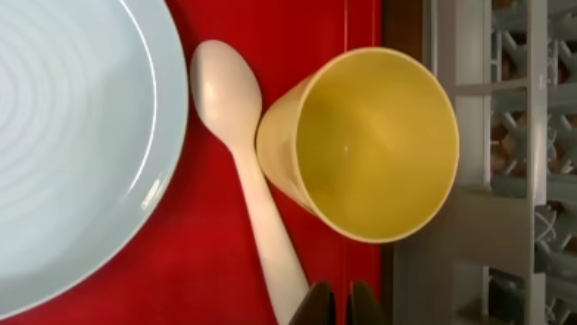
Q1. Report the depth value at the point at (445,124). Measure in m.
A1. I'd estimate 0.198 meters.

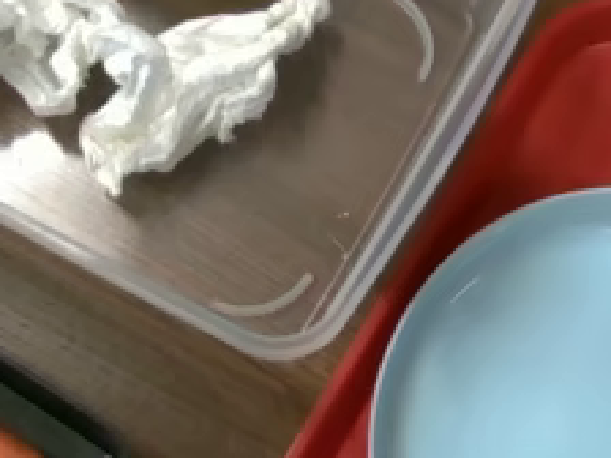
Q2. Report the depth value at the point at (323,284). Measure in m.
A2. I'd estimate 0.325 meters.

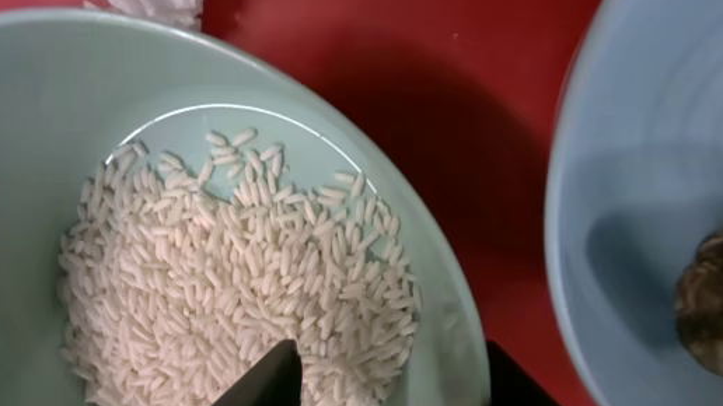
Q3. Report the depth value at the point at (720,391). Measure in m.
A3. I'd estimate 0.088 meters.

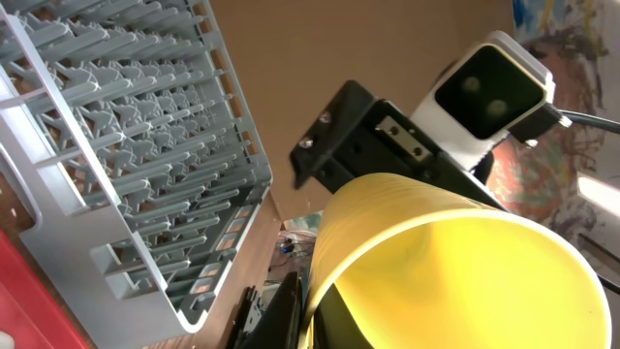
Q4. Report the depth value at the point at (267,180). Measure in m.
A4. I'd estimate 0.722 meters.

